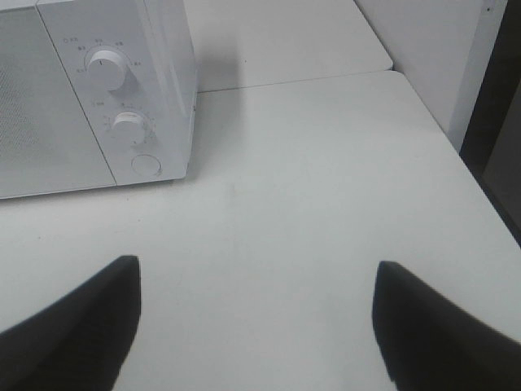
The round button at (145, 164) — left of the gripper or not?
yes
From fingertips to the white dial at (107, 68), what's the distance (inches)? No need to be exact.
14 inches
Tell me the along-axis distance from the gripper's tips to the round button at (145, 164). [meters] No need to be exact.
0.39 meters
